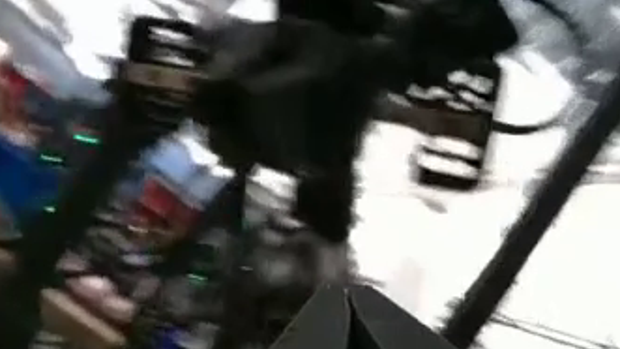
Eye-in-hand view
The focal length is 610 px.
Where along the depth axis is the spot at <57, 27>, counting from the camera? 522.1 centimetres
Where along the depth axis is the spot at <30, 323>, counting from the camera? 52.1 centimetres
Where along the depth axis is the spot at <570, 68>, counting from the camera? 254.1 centimetres
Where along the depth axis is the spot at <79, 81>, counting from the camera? 529.3 centimetres
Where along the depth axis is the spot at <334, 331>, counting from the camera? 8.3 centimetres
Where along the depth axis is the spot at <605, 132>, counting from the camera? 62.6 centimetres
